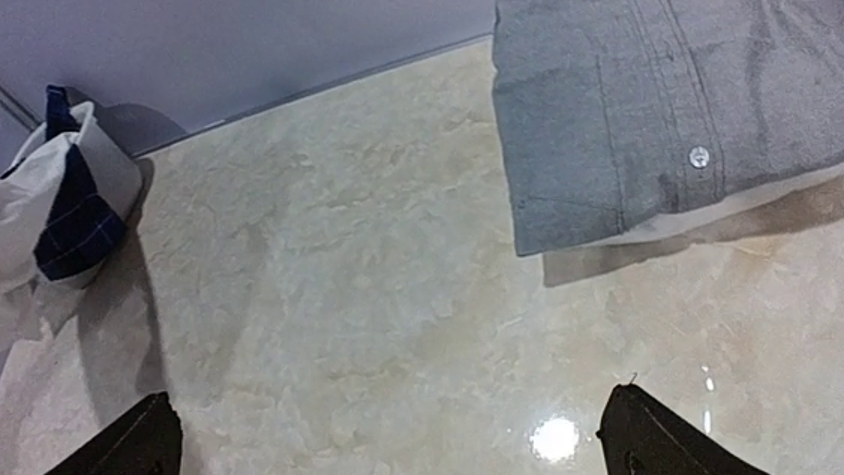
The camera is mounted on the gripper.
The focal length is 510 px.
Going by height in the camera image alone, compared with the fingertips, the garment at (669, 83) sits higher.
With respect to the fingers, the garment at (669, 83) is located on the right.
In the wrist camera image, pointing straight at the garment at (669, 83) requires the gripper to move up.
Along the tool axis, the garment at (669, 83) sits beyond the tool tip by 0.219 metres.
